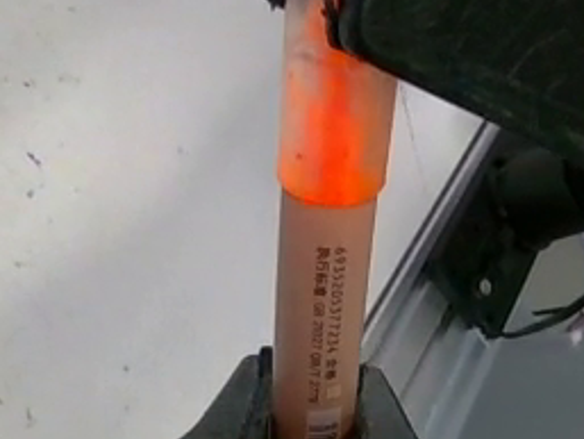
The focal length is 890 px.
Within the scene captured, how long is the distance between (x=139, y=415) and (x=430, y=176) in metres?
0.256

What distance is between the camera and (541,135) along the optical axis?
9.0cm

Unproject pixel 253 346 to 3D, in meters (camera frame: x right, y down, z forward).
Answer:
(-0.018, 0.063, 0.436)

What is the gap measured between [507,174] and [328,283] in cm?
48.2

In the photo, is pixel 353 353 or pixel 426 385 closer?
pixel 353 353

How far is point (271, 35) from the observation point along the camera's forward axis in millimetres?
499

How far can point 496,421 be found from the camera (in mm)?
539

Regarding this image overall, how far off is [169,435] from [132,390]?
27 mm

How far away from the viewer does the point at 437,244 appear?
53.7cm

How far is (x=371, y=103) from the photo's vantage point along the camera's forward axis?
9.0 cm

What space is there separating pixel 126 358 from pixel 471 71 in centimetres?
32.8

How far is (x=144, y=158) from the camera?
42.4 cm

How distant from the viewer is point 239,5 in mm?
488

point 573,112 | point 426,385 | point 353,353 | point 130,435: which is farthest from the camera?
point 426,385

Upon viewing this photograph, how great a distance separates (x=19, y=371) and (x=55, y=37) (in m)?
0.151

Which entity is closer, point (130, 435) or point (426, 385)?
point (130, 435)

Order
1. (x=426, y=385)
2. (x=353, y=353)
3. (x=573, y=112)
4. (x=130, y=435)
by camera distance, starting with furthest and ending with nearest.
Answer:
(x=426, y=385) > (x=130, y=435) > (x=353, y=353) > (x=573, y=112)

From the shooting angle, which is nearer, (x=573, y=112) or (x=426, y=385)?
(x=573, y=112)

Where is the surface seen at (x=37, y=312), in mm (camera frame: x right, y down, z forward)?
(-104, 39, 371)

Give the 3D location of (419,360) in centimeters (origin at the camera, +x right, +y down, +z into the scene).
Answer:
(7.4, 8.1, 50.6)

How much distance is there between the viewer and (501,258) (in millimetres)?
561

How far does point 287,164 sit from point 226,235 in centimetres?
34.6

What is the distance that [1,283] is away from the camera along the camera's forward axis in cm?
36.4
